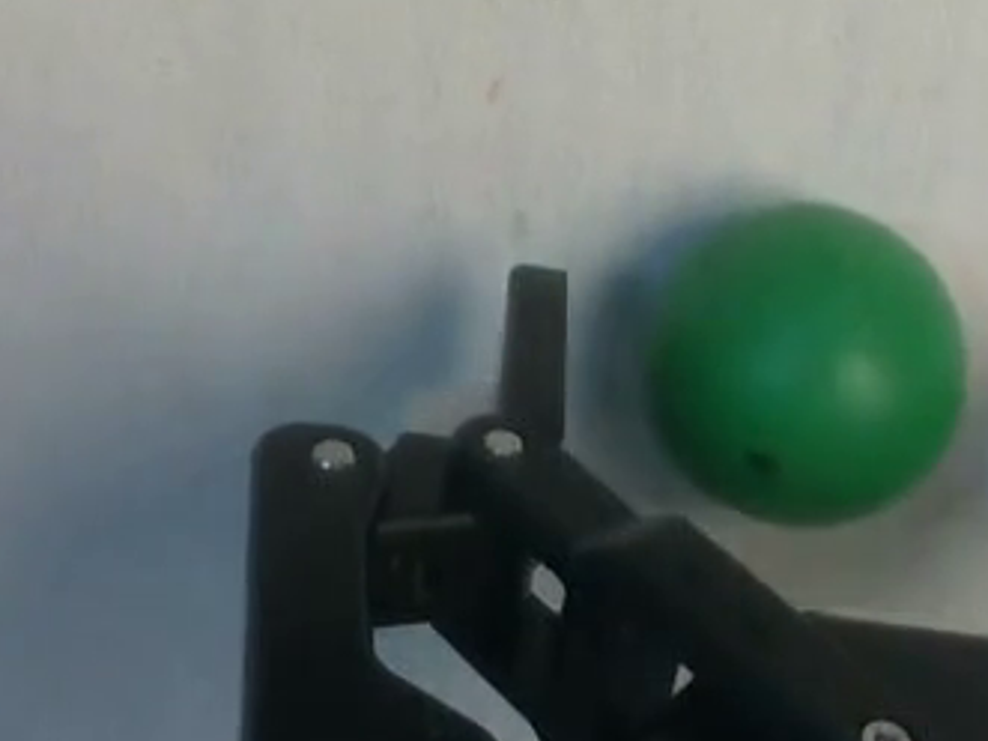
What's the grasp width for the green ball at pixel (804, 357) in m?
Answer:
About 0.042 meters.
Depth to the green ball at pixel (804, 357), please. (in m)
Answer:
0.228 meters or so.
